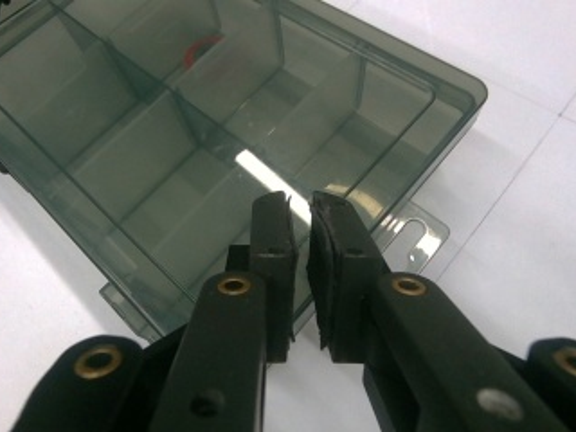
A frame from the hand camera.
how far away is pixel [467, 206] from the camera in this shot
Answer:
170mm.
Camera-to-pixel [423, 222] range?
Answer:
130mm.
Measure the straight-line distance from pixel [135, 207] to pixel [144, 87].
Answer:
56mm.
